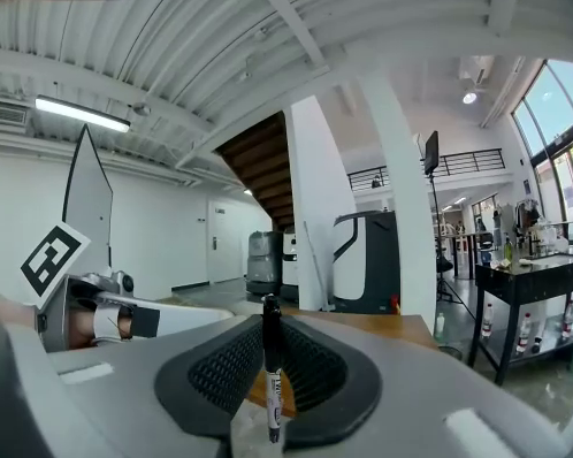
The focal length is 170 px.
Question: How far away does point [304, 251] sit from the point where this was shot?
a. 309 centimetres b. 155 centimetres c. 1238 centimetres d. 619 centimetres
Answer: b.

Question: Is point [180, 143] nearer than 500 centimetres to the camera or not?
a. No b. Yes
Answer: b.

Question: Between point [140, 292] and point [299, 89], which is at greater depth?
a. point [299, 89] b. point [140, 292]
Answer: b.

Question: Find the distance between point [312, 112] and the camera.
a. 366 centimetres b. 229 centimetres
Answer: b.

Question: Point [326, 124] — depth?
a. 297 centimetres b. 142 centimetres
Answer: a.

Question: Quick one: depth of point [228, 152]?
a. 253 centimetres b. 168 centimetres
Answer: a.

